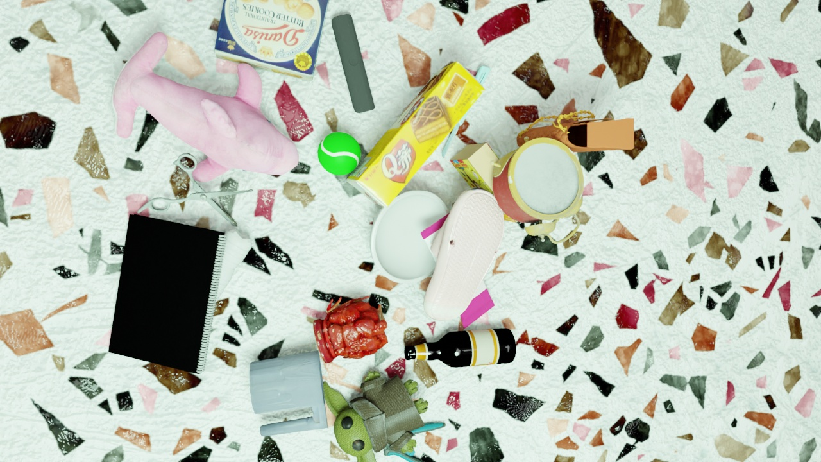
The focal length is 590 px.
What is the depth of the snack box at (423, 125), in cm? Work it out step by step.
Edge pixels: (469, 73), (365, 194)
Actual span across the view ≈ 24.2 cm
Apparent span = sqrt((469 - 365)^2 + (194 - 73)^2) = 160 px
Distance from the camera = focal length * actual span / apparent span = 590 * 24.2 / 160 = 89.2 cm
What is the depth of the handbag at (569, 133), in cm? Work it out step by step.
Edge pixels: (517, 134), (635, 134)
Actual span across the view ≈ 18.2 cm
Apparent span = 635 - 517 = 118 px
Distance from the camera = focal length * actual span / apparent span = 590 * 18.2 / 118 = 91.0 cm
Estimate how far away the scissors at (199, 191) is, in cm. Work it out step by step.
Edge pixels: (137, 212), (252, 190)
Actual span across the view ≈ 16.8 cm
Apparent span = sqrt((252 - 137)^2 + (212 - 190)^2) = 117 px
Distance from the camera = focal length * actual span / apparent span = 590 * 16.8 / 117 = 84.7 cm
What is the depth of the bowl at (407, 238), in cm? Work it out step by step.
Edge pixels: (408, 190), (408, 281)
Actual span across the view ≈ 14.3 cm
Apparent span = 281 - 190 = 91 px
Distance from the camera = focal length * actual span / apparent span = 590 * 14.3 / 91 = 92.7 cm
